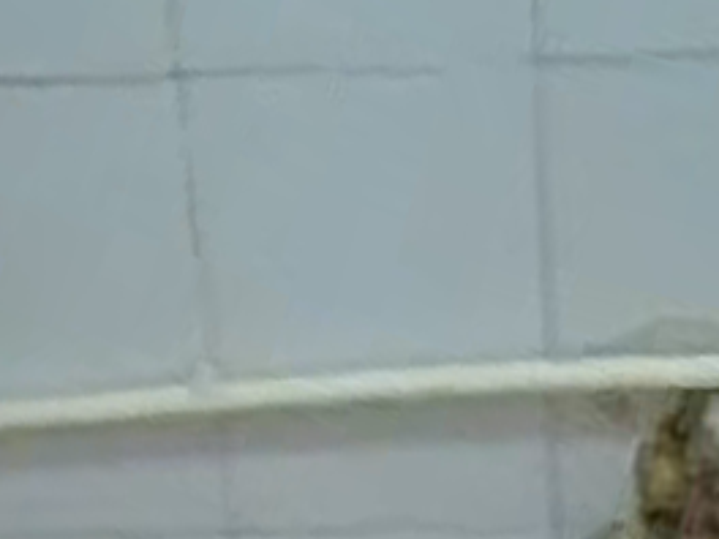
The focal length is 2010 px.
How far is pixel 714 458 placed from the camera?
1153 millimetres

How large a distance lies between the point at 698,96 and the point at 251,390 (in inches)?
11.99

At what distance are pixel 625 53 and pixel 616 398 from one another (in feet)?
0.646

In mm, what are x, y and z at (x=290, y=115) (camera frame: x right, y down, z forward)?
(-40, -89, 1172)

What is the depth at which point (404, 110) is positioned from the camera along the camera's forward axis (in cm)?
118.9

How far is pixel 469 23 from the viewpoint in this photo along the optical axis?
111.2 cm

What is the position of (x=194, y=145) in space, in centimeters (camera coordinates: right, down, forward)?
(-9.7, -7.3, 119.1)

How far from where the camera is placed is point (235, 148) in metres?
1.192

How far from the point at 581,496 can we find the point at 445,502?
0.265ft

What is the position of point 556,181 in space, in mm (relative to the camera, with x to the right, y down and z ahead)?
(122, -54, 1239)

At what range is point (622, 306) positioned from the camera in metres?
1.330

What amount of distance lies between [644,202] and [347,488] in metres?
0.256

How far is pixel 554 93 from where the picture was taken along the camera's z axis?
1.153 metres

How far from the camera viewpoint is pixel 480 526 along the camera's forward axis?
119.6 cm

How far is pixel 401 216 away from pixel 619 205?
0.450 ft

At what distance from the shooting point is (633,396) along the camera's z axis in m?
1.143

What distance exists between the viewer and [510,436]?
3.802ft

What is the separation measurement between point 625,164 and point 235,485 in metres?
0.303
